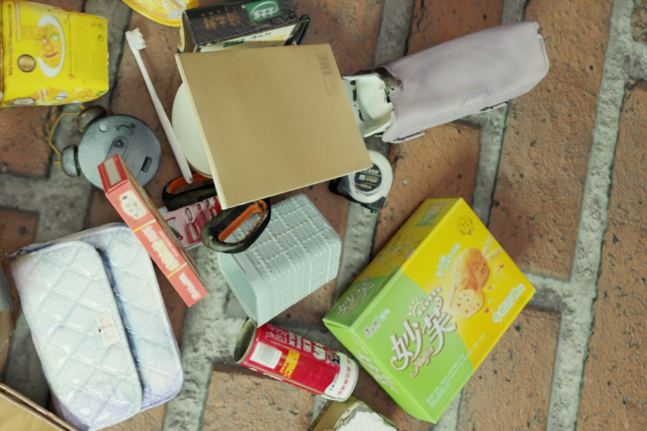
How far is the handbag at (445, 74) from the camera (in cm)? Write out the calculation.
Opposite edges: (354, 115), (546, 49)
Physical size ~ 23.0 cm
Apparent size = sqrt((546 - 354)**2 + (115 - 49)**2) = 203 px
Focal length ~ 640 px
Depth = focal length * physical size / apparent size = 640 * 23.0 / 203 = 72.5 cm
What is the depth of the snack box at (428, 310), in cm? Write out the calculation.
Opposite edges: (491, 235), (370, 375)
Physical size ~ 21.5 cm
Apparent size = sqrt((491 - 370)**2 + (375 - 235)**2) = 185 px
Depth = focal length * physical size / apparent size = 640 * 21.5 / 185 = 74.4 cm
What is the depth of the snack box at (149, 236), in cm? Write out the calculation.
Opposite edges: (101, 162), (201, 298)
Physical size ~ 16.7 cm
Apparent size = sqrt((201 - 101)**2 + (298 - 162)**2) = 169 px
Depth = focal length * physical size / apparent size = 640 * 16.7 / 169 = 63.2 cm
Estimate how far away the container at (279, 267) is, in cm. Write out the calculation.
Opposite edges: (230, 289), (329, 224)
Physical size ~ 12.7 cm
Apparent size = sqrt((329 - 230)**2 + (289 - 224)**2) = 118 px
Depth = focal length * physical size / apparent size = 640 * 12.7 / 118 = 68.9 cm
